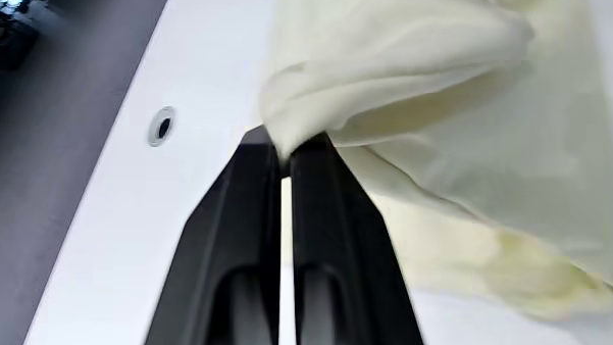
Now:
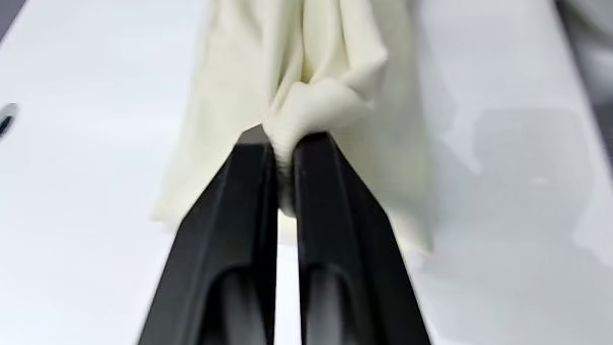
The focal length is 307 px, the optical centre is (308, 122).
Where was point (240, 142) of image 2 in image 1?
on the gripper
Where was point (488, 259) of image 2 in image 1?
out of view
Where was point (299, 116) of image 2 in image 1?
moved
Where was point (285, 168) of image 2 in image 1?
moved
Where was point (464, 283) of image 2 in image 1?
out of view
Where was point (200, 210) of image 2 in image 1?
on the gripper
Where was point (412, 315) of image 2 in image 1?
on the gripper
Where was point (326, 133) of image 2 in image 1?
on the gripper
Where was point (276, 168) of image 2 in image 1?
on the gripper
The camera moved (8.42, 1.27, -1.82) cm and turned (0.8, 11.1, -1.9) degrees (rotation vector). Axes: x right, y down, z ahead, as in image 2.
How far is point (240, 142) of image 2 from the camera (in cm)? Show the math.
In image 1: it moves with the camera, so can't triangulate
Estimated depth: about 7.5 cm
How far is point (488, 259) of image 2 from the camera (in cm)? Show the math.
In image 1: out of view, so can't triangulate
Estimated depth: about 16.5 cm
